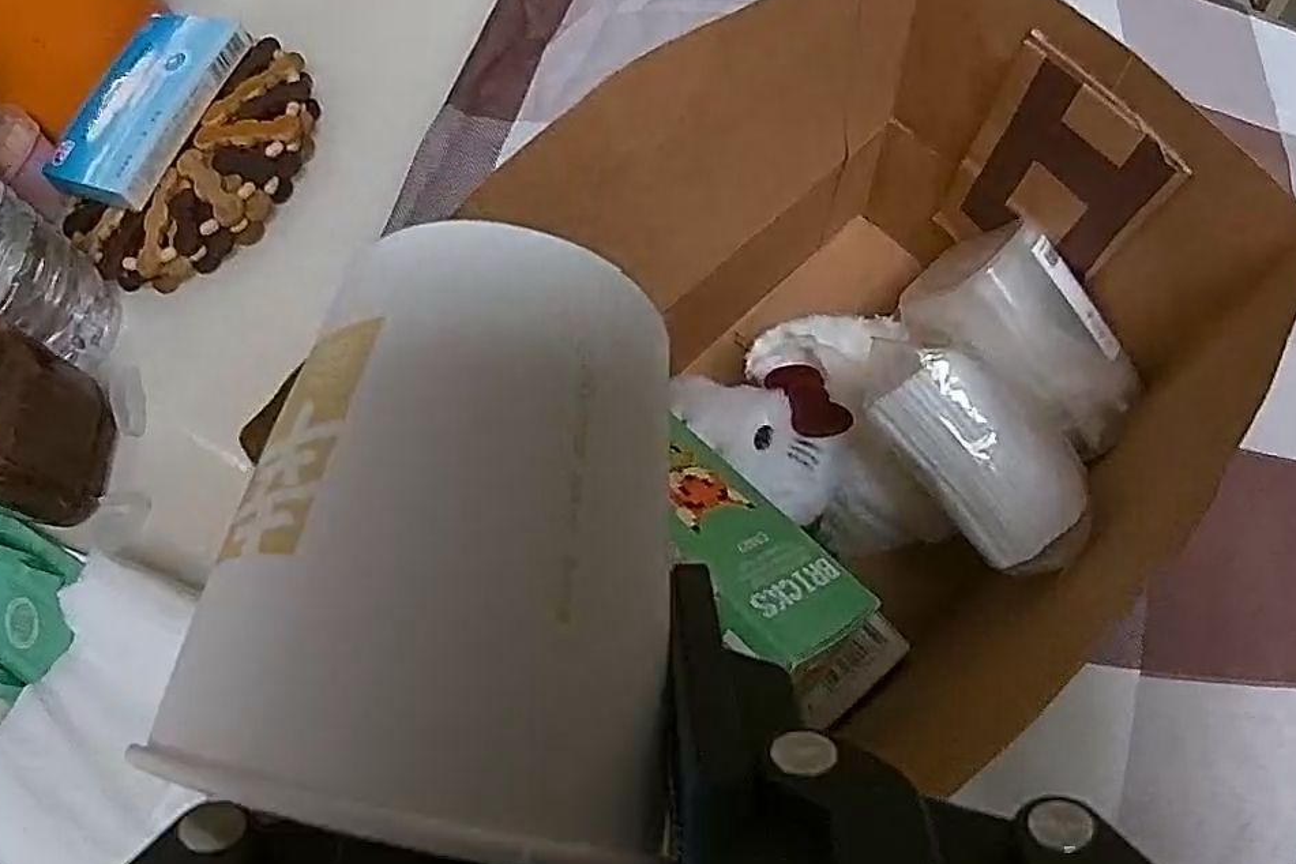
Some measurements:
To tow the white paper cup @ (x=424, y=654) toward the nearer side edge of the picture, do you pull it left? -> Yes.
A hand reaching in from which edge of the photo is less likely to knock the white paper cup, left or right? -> Right.
